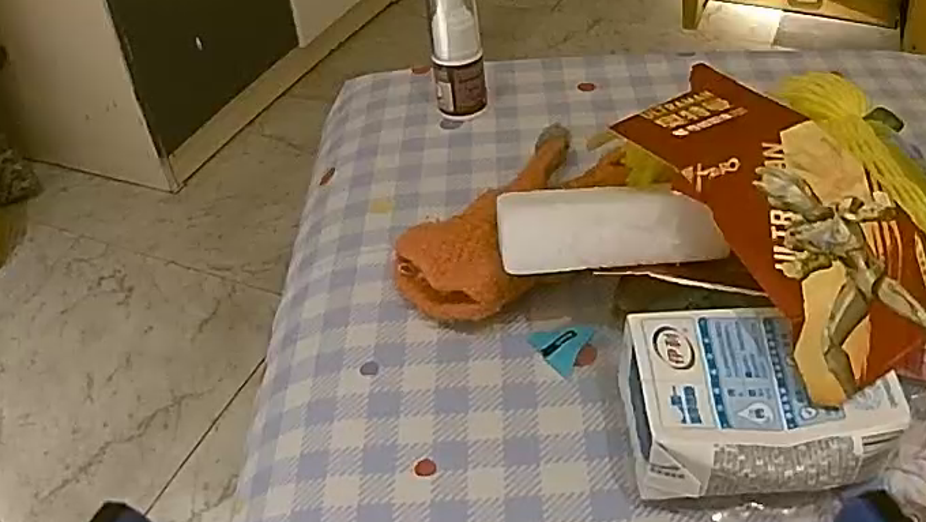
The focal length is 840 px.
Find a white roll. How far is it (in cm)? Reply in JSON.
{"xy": [605, 228], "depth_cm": 35.8}
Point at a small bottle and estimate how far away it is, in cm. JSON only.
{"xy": [455, 51], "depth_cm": 51.7}
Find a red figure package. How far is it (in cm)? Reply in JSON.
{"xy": [808, 220], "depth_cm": 32.2}
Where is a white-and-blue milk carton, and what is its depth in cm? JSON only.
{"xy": [749, 412], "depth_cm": 30.3}
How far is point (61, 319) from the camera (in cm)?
107.0
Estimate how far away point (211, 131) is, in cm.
131.0
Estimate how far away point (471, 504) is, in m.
0.330
